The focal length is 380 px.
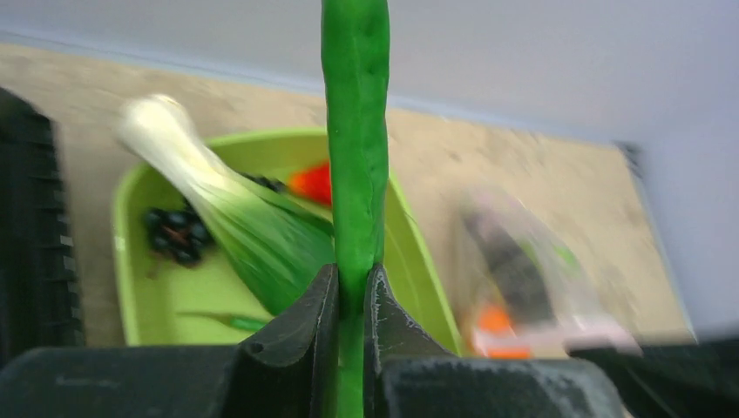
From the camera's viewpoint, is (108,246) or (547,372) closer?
(547,372)

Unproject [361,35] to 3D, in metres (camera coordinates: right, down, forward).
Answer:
(-0.004, -0.048, 0.104)

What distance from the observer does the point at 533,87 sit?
0.597 meters

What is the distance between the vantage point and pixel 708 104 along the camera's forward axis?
66.4 cm

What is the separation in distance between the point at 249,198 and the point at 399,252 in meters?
0.179

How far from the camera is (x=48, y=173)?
29.5 centimetres

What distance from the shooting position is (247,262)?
353 mm

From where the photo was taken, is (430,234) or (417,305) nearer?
(417,305)

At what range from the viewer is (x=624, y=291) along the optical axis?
0.608 m

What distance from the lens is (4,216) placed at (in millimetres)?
249

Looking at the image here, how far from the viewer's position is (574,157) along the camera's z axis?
68.9cm

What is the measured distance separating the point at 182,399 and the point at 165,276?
0.407 metres

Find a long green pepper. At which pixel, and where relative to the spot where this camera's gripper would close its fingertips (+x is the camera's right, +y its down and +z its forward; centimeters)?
[355,149], offset (0.1, -4.3, -3.1)

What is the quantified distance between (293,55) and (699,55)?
1.958ft

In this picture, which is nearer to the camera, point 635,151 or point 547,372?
point 547,372

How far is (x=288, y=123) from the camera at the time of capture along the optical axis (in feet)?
1.655

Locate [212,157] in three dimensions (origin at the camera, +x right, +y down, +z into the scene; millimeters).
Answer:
(-145, -48, 335)

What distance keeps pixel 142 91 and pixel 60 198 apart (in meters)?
0.202
